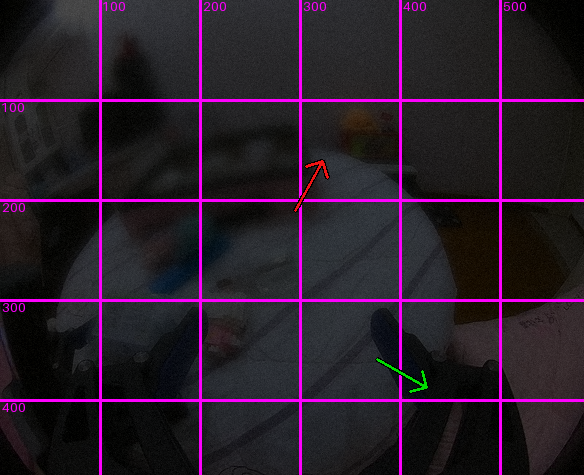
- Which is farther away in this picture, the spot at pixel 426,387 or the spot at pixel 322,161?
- The spot at pixel 322,161.
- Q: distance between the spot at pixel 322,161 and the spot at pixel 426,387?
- 14.8 inches.
